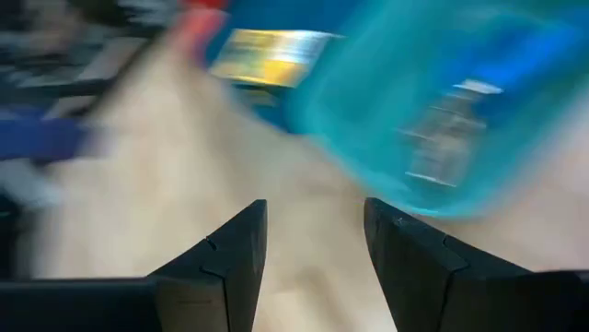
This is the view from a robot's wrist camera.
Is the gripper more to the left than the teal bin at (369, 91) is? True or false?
True.
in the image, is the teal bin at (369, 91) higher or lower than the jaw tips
Higher.
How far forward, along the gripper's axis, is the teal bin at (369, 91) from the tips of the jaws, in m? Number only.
0.176
